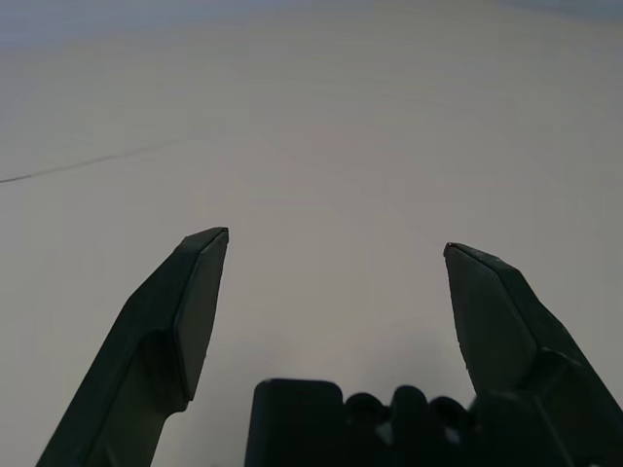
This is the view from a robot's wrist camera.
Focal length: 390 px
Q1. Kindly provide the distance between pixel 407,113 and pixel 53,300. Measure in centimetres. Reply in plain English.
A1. My estimate is 34.5 centimetres.

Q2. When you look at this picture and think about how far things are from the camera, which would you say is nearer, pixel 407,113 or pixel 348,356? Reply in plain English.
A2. That's pixel 348,356.

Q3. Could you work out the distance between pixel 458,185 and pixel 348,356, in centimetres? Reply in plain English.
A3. That's roughly 16.5 centimetres.

